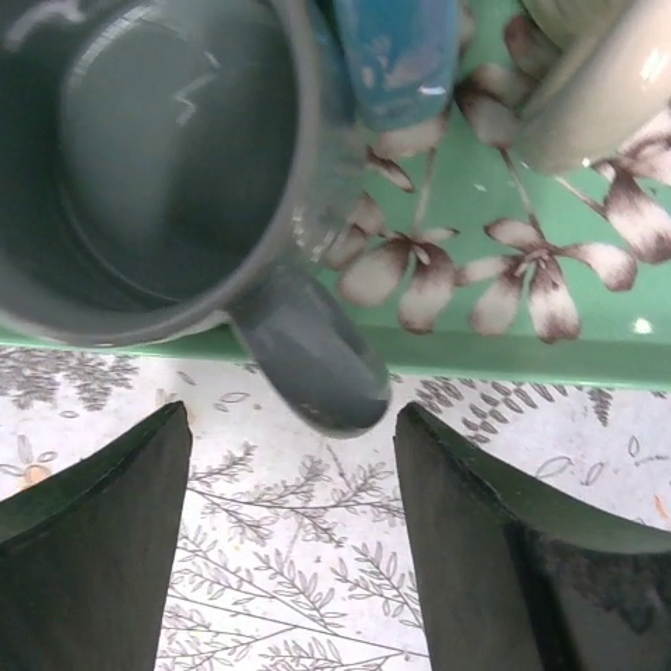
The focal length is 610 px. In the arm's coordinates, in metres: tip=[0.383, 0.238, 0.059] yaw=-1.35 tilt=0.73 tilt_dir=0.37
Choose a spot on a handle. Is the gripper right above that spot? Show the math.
Handle: at (326, 373)
Where the gripper would land: (313, 371)
Gap right in the image ~ 0.011 m
Gap up in the image ~ 0.016 m
Image right, in the arm's axes = (cos(yaw), sin(yaw)) = (cos(-1.35), sin(-1.35)) = (0.219, -0.976)
Image up, in the arm's axes = (-sin(yaw), cos(yaw)) = (0.976, 0.219)
Move = gap right * image right + gap up * image up = 0.011 * (0.219, -0.976) + 0.016 * (0.976, 0.219) = (0.018, -0.007) m
New position = tip + move = (0.383, 0.238) + (0.018, -0.007) = (0.401, 0.231) m
Distance to move = sqrt(0.018**2 + (-0.007)**2) = 0.019 m
Lined up (within 0.02 m)? 0.019 < 0.02, so yes
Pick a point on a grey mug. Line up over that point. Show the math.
Grey mug: at (84, 210)
Where the gripper would land: (313, 371)
Gap right in the image ~ -0.058 m
Gap up in the image ~ 0.051 m
Image right, in the arm's axes = (cos(yaw), sin(yaw)) = (cos(-1.35), sin(-1.35)) = (0.219, -0.976)
Image up, in the arm's axes = (-sin(yaw), cos(yaw)) = (0.976, 0.219)
Move = gap right * image right + gap up * image up = -0.058 * (0.219, -0.976) + 0.051 * (0.976, 0.219) = (0.037, 0.068) m
New position = tip + move = (0.383, 0.238) + (0.037, 0.068) = (0.420, 0.306) m
Distance to move = sqrt(0.037**2 + 0.068**2) = 0.077 m
Lined up already (within 0.02 m)? 0.077 >= 0.02, so no
